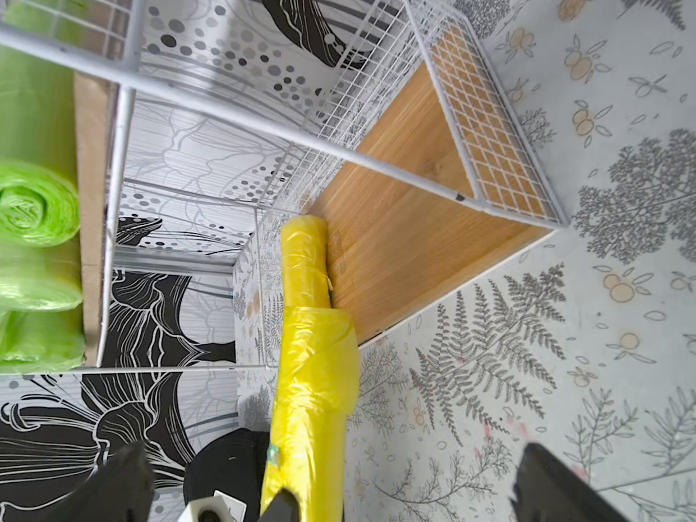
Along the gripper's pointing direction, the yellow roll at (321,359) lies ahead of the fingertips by 12 centimetres.
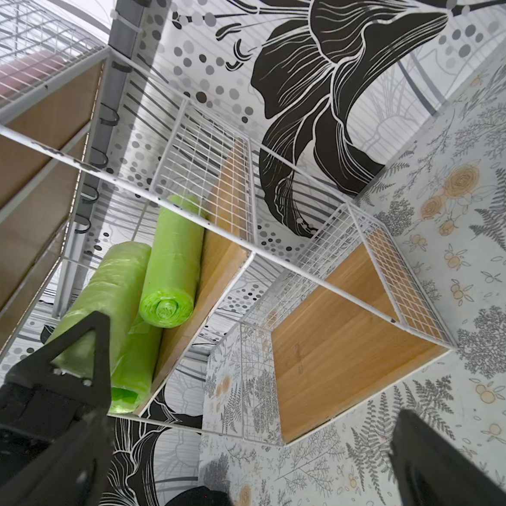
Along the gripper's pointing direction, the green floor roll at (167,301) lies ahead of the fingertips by 14 centimetres.
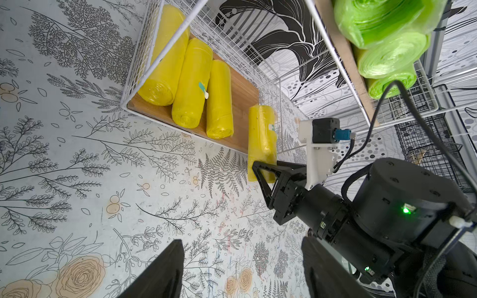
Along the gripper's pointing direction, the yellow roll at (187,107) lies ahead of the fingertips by 18 centimetres.
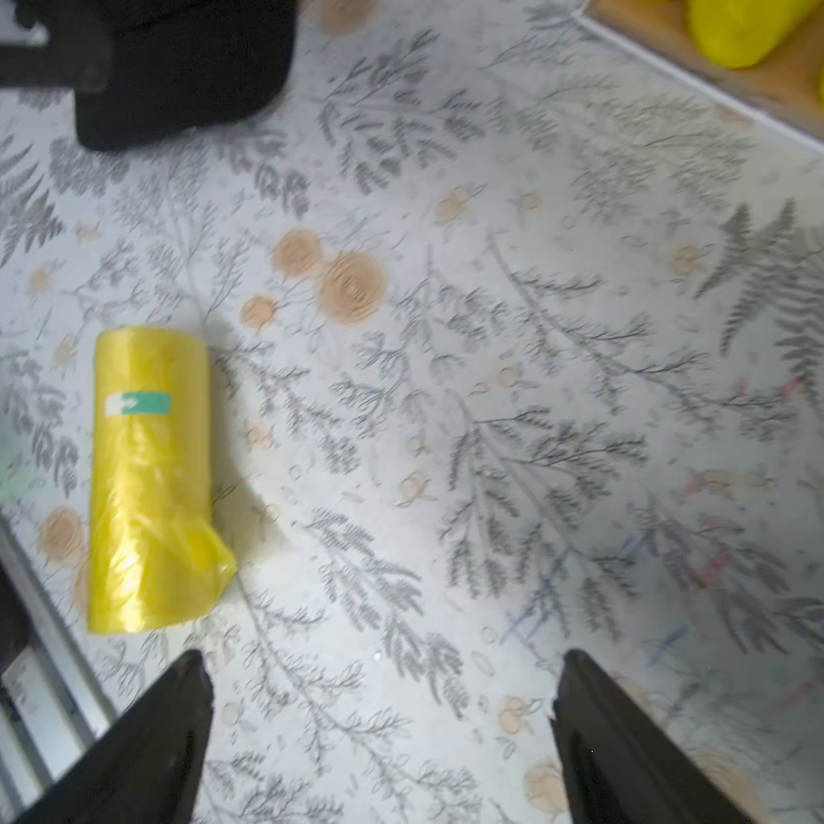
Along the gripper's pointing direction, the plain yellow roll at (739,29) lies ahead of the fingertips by 18 centimetres.
